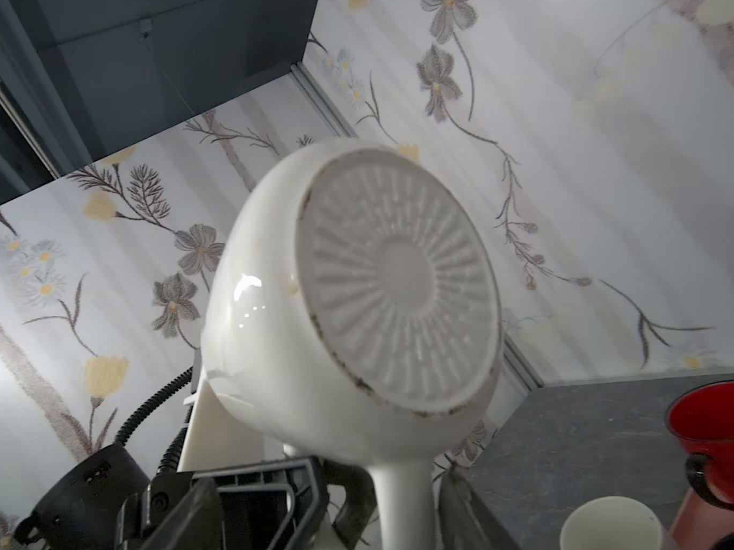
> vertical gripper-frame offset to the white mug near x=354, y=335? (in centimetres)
Target offset 3.9cm up.
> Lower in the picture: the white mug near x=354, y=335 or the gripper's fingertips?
The gripper's fingertips are lower in the picture.
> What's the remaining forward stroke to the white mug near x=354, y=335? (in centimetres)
1.2cm or so.
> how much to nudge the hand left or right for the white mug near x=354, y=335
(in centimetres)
Looks like 0.8cm to the right.
